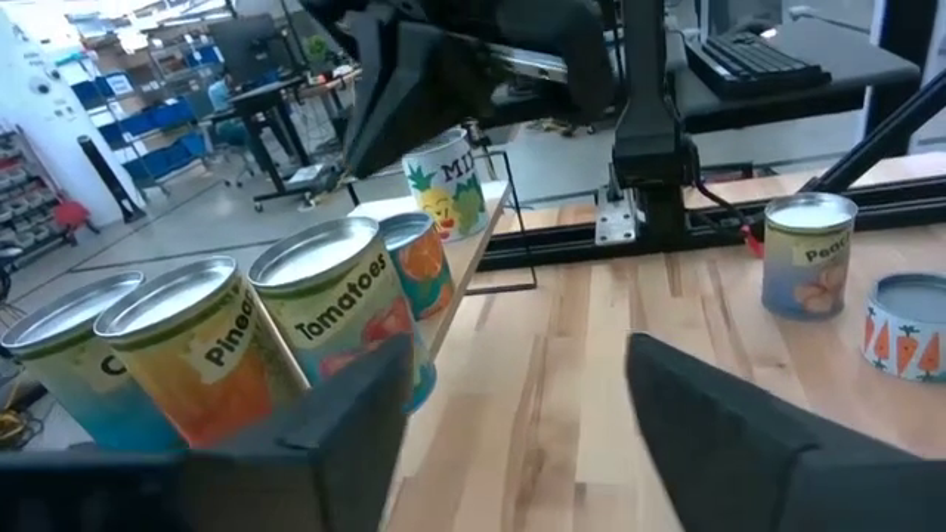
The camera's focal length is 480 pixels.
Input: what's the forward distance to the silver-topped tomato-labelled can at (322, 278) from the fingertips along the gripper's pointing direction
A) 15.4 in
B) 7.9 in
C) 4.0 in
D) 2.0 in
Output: C) 4.0 in
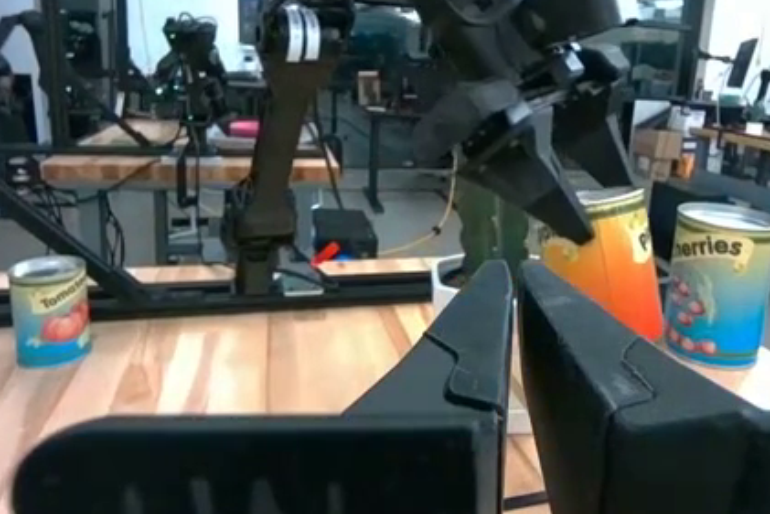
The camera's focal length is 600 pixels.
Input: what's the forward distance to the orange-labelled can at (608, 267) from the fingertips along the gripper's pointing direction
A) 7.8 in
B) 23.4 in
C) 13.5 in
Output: A) 7.8 in
